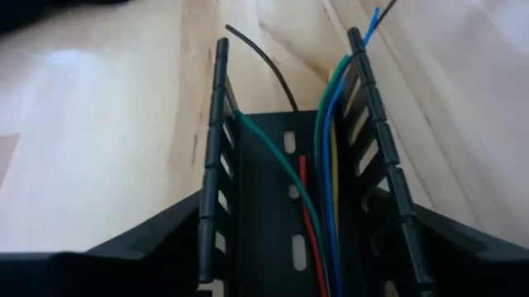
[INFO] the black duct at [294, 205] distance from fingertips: 4 mm
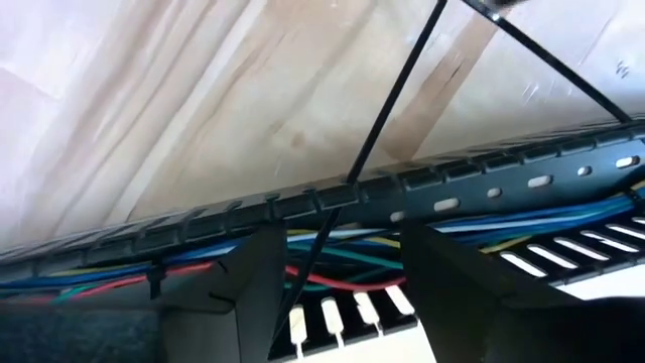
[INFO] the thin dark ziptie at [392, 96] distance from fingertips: 72 mm
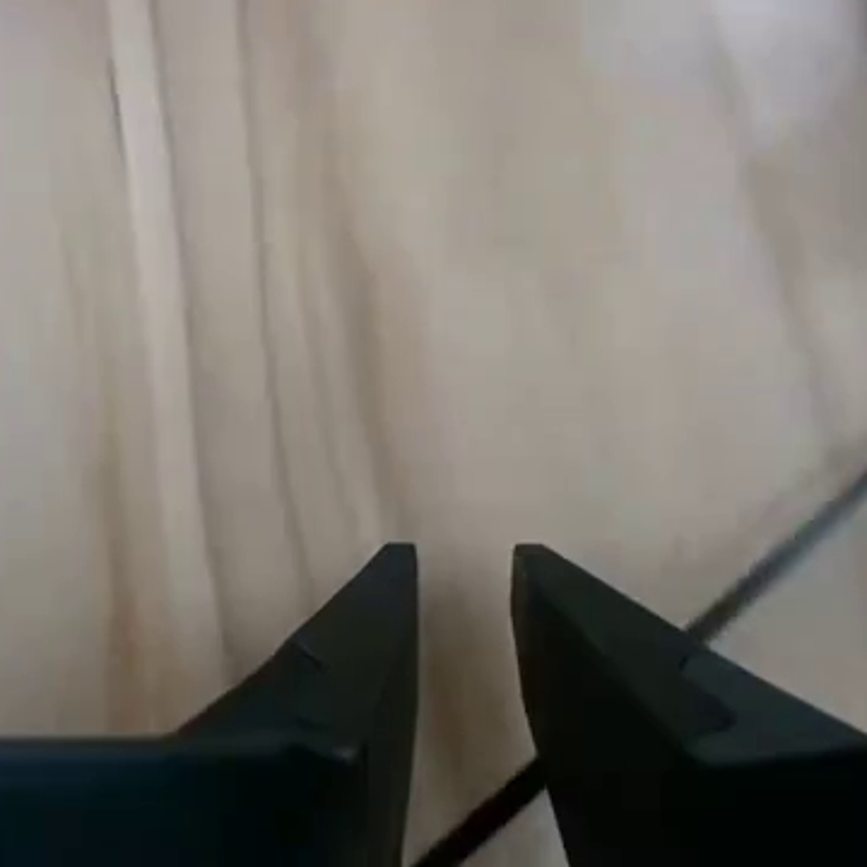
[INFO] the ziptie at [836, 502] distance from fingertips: 94 mm
